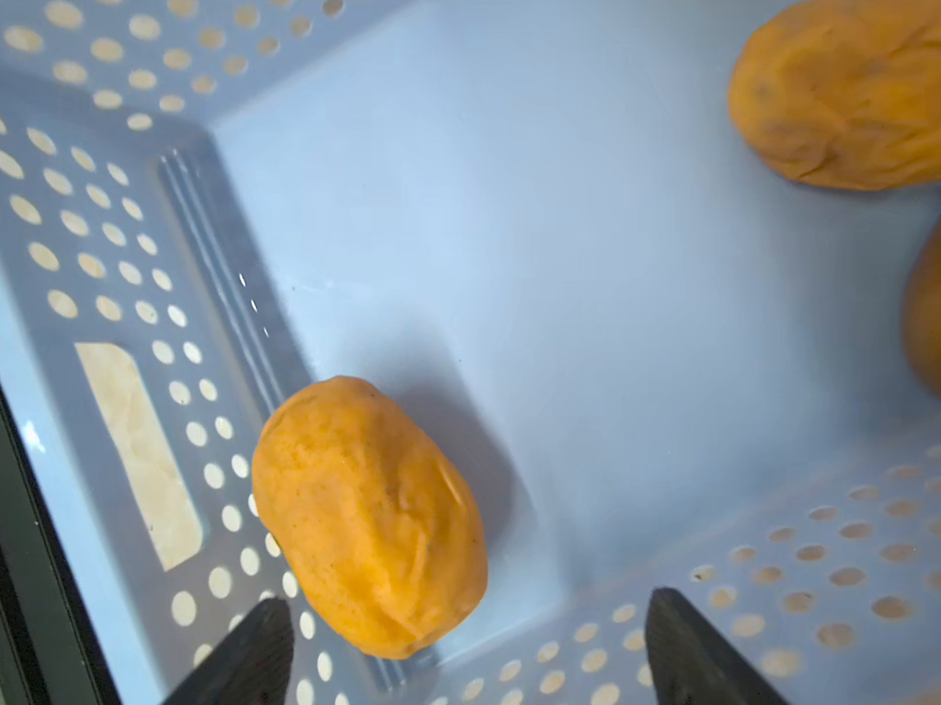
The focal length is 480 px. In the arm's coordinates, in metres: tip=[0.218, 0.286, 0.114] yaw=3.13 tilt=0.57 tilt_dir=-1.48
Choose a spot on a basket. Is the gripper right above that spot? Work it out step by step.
Basket: pixel (282, 158)
Spot straight below the gripper: (485, 532)
Gap right in the image: about -0.088 m
Gap up in the image: about 0.137 m
Image right, in the arm's axes = (cos(yaw), sin(yaw)) = (cos(3.13), sin(3.13)) = (-1.000, 0.012)
Image up, in the arm's axes = (-sin(yaw), cos(yaw)) = (-0.012, -1.000)
Move = gap right * image right + gap up * image up = -0.088 * (-1.000, 0.012) + 0.137 * (-0.012, -1.000) = (0.086, -0.138) m
New position = tip + move = (0.218, 0.286) + (0.086, -0.138) = (0.304, 0.148) m
Distance to move = sqrt(0.086^2 + (-0.138)^2) = 0.163 m
Lined up (within 0.02 m)? 0.163 >= 0.02, so no
